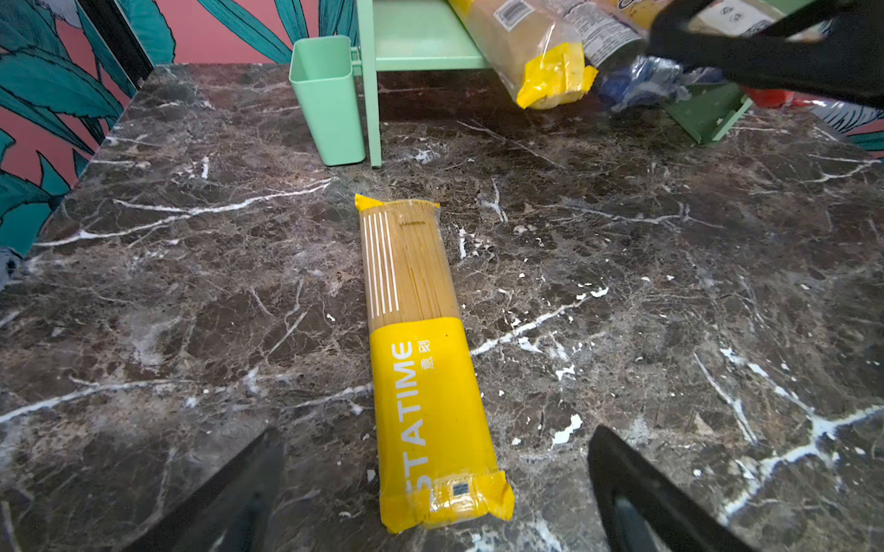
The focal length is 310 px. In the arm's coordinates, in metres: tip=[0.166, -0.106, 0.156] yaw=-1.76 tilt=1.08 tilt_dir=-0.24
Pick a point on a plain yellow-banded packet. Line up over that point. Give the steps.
Plain yellow-banded packet: pixel (443, 480)
Spot straight below the gripper: (413, 474)
Error right in the image ≈ 0.019 m
Error up in the image ≈ -0.003 m
Image right, in the arm's axes = (cos(yaw), sin(yaw)) = (cos(-1.76), sin(-1.76)) = (-0.188, -0.982)
Image up, in the arm's axes = (-sin(yaw), cos(yaw)) = (0.982, -0.188)
Move = error right · image right + error up · image up = 0.019 · (-0.188, -0.982) + (-0.003) · (0.982, -0.188) = (-0.007, -0.018) m
Target = tip + move = (0.166, -0.106) + (-0.007, -0.018) = (0.159, -0.124) m
Length of the move = √((-0.007)² + (-0.018)²) = 0.019 m
Lined up before the move (within 0.02 m)? 0.019 < 0.02, so yes
